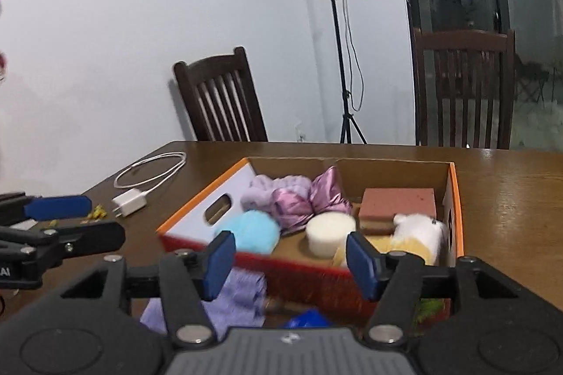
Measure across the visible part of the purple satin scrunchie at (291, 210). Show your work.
Physical span ~ 9.9 cm
Opposite edges: (273, 216), (340, 190)
Apparent span = sqrt((340 - 273)**2 + (216 - 190)**2) = 72 px
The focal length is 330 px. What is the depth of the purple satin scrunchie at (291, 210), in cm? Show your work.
Distance from the camera = focal length * physical span / apparent span = 330 * 9.9 / 72 = 45.4 cm
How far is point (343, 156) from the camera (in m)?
0.668
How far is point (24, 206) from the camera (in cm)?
18.5
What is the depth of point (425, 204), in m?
0.394
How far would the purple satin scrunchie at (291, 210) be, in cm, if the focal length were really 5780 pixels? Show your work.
Distance from the camera = focal length * physical span / apparent span = 5780 * 9.9 / 72 = 794.8 cm
